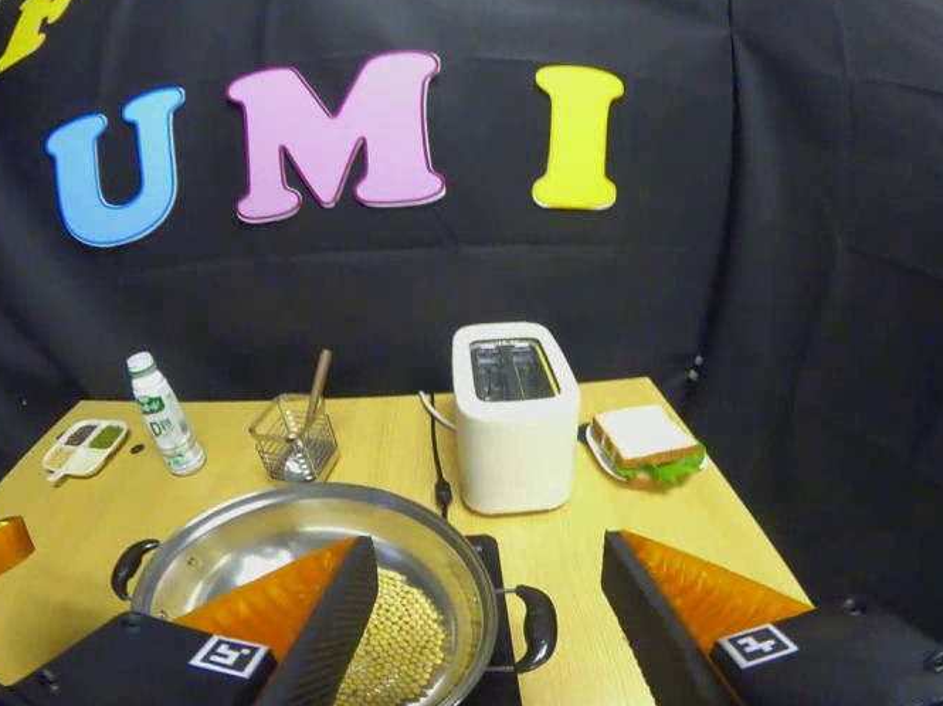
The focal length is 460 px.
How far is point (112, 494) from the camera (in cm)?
48.3
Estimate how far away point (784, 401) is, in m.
0.821
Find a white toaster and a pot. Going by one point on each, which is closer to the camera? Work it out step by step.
White toaster: at (509, 366), depth ≈ 53.2 cm
Pot: at (282, 522), depth ≈ 36.4 cm
Compare the depths: 36.4 < 53.2
Answer: pot
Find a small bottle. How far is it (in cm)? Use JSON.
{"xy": [180, 451], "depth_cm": 54.0}
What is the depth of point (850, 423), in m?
0.676
